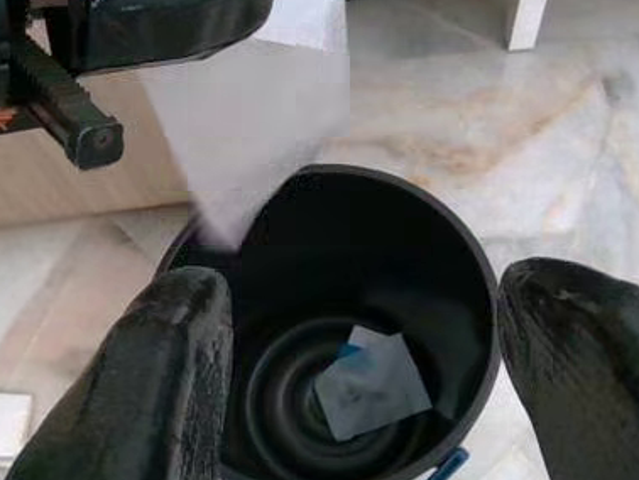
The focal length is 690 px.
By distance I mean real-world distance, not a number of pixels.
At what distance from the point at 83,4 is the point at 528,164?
82.9cm

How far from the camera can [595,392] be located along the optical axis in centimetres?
7.3

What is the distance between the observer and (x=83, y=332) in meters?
0.86

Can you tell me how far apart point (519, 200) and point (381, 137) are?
0.20m

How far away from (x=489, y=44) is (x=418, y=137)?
188 mm

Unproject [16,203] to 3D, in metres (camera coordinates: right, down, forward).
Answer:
(-0.369, -0.044, 0.814)

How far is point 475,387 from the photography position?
1.751 ft

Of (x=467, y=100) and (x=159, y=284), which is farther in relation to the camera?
(x=467, y=100)

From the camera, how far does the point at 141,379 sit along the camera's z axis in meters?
0.07

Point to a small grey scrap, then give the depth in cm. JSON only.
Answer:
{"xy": [374, 382], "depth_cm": 78.1}

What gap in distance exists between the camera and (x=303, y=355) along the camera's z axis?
2.657 feet

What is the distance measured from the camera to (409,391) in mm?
772

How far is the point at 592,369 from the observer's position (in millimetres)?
73

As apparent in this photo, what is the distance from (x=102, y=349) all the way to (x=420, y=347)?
28.37 inches

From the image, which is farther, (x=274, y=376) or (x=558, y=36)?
(x=558, y=36)

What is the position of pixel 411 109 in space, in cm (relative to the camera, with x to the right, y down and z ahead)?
(12.6, -18.3, 97.1)

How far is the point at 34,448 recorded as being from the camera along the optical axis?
0.06 meters

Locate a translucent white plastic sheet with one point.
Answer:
(261,87)

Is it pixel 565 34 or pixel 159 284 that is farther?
pixel 565 34
